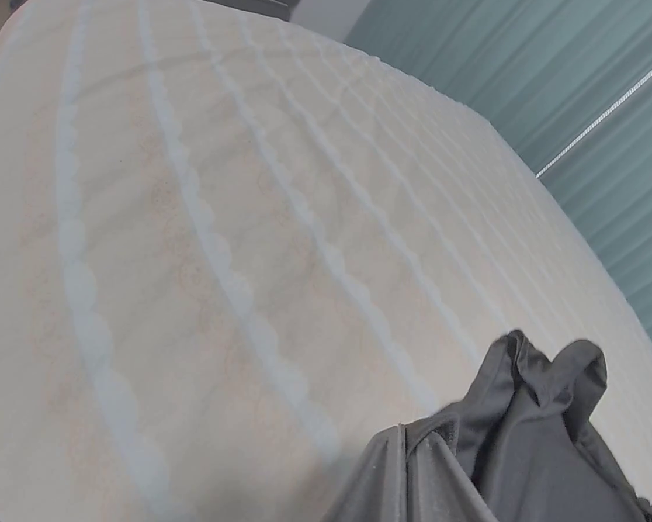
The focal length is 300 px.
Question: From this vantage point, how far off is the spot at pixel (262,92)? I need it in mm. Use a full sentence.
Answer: From the viewpoint of this photo, the spot at pixel (262,92) is 309 millimetres away.

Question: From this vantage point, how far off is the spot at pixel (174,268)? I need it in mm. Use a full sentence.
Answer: From the viewpoint of this photo, the spot at pixel (174,268) is 161 millimetres away.

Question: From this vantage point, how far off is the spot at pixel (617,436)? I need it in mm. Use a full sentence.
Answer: From the viewpoint of this photo, the spot at pixel (617,436) is 243 millimetres away.

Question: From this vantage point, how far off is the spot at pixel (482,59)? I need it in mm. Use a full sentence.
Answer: From the viewpoint of this photo, the spot at pixel (482,59) is 1306 millimetres away.

